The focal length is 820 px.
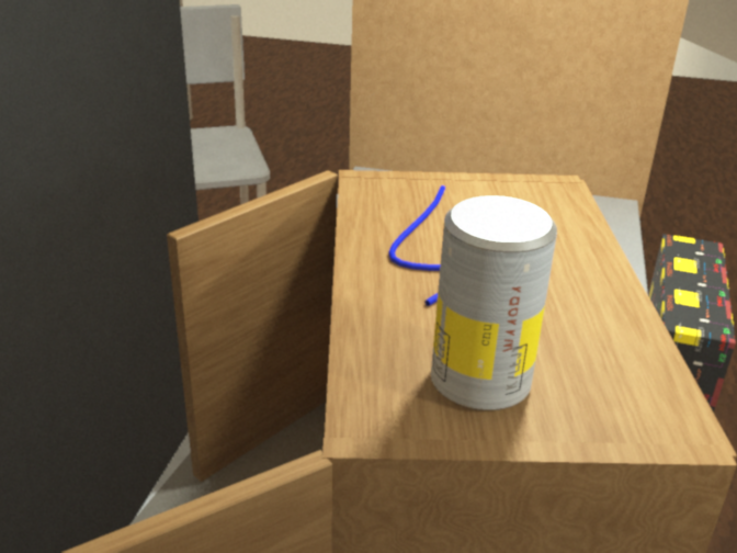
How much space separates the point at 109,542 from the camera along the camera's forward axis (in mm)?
421

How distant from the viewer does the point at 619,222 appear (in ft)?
4.569

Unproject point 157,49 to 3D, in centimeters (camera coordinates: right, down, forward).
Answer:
(-37.1, -39.8, 143.9)

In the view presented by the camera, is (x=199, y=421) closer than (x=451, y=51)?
Yes

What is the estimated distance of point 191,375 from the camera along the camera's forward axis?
776mm

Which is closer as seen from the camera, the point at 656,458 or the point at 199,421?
the point at 656,458

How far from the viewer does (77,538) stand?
1408 mm

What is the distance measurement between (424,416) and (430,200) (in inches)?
12.27

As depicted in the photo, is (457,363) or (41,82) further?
(41,82)

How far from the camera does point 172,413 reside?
1.741 meters

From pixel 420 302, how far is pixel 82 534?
41.53 inches

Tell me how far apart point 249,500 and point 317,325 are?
44.7cm

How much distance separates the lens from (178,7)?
1494 mm

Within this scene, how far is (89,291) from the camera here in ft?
4.360

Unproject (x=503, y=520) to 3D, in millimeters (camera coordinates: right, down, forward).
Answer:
(83, 150, 506)

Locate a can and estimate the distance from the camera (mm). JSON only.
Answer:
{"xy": [490, 301], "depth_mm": 472}

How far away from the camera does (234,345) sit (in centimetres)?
80.5

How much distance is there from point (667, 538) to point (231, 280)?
0.435 m
